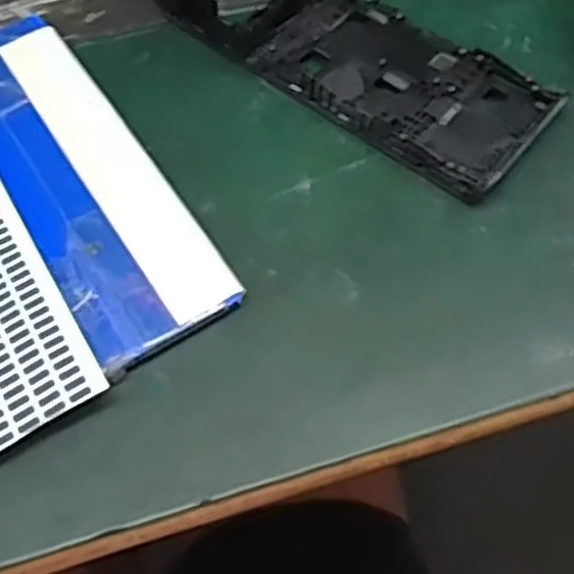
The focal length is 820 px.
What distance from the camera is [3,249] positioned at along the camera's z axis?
13.61 inches

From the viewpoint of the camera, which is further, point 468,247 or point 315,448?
point 468,247

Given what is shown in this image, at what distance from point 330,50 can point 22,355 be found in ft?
0.704

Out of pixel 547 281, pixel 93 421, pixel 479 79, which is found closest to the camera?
pixel 93 421

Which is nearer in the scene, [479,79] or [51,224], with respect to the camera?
[51,224]

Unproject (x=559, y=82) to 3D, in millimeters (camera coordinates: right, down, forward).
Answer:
(134, -101, 406)

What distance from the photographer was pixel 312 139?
38.9 cm

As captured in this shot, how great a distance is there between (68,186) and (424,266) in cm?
16.3

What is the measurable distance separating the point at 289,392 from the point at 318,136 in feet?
0.423

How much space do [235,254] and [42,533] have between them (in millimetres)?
135

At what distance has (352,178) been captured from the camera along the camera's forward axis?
1.246ft

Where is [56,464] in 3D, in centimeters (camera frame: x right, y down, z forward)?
(-8.9, 6.8, 31.5)

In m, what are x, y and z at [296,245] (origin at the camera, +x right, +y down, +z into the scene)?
(0.004, -0.018, 0.361)

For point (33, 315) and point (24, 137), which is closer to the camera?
point (33, 315)

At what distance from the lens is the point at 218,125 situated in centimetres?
39.4

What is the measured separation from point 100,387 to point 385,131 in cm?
17.5

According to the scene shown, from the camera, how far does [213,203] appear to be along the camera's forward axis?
0.369 metres

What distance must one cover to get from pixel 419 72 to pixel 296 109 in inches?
2.51

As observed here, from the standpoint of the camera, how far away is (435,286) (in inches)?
13.86

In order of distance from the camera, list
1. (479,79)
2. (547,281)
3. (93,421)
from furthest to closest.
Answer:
(479,79)
(547,281)
(93,421)

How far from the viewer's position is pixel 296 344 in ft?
1.115

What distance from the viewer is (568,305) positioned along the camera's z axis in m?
0.349

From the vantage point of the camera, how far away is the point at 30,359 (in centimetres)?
32.1
